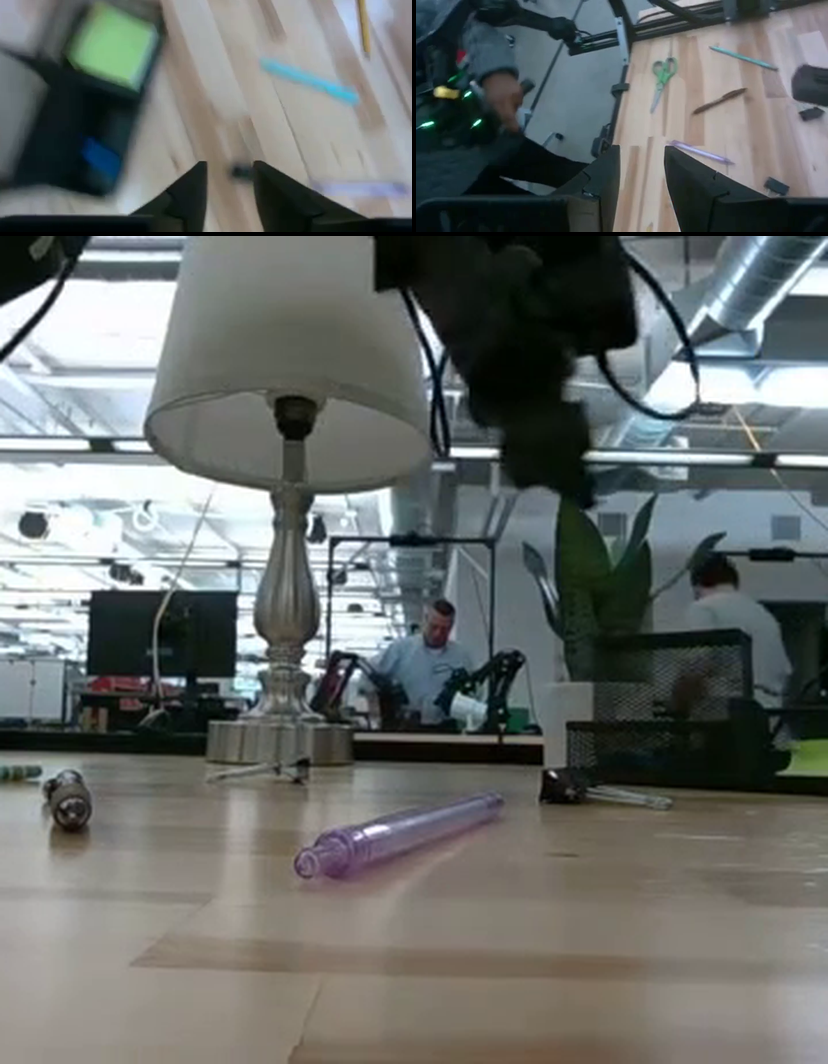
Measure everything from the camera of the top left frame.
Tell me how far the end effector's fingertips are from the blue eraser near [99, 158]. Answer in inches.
7.0 inches away.

